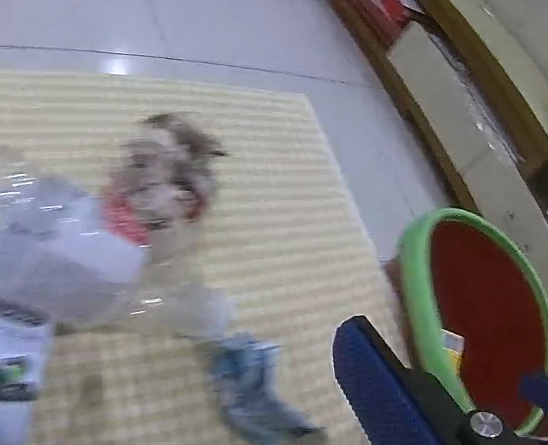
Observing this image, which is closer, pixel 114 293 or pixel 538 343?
pixel 114 293

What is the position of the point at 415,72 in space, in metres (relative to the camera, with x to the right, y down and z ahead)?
(0.465, -0.452, 1.440)

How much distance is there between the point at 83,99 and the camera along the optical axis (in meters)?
0.35

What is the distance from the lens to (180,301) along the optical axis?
0.30 m

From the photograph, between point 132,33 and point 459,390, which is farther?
point 132,33

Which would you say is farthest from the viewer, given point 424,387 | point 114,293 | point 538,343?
point 538,343

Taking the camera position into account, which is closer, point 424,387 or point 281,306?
point 424,387

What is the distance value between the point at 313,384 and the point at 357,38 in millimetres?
1560

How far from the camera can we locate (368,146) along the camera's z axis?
1338mm

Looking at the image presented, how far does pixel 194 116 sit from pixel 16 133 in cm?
15.2

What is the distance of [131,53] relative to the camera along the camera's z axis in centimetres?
107.0

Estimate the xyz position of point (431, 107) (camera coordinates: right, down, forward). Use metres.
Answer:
(0.498, -0.333, 1.409)

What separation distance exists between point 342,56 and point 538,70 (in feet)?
2.30

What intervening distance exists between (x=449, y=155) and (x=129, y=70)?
93.4 cm

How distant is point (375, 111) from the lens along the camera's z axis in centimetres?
146.8

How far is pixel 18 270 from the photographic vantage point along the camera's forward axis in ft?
0.57

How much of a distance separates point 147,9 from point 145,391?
3.859ft

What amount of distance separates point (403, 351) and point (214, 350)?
170 mm

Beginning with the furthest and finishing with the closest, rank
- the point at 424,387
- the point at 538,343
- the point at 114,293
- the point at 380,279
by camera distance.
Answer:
the point at 538,343 > the point at 380,279 > the point at 114,293 > the point at 424,387

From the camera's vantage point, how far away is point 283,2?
158.7 cm

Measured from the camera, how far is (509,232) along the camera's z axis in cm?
122.6

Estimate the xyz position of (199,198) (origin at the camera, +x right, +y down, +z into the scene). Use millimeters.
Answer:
(-48, -15, 311)

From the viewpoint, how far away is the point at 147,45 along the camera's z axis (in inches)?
43.80
